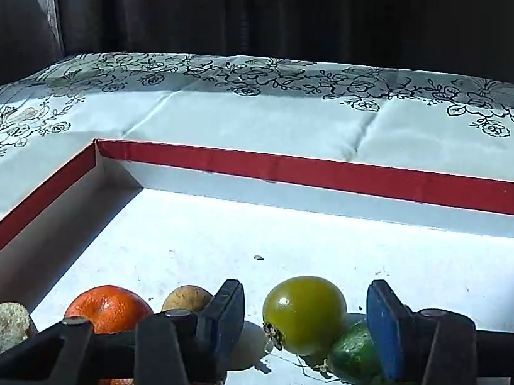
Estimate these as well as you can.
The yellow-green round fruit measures 3.6 cm across.
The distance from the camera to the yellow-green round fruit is 19.0 cm.
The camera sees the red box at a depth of 27.9 cm.
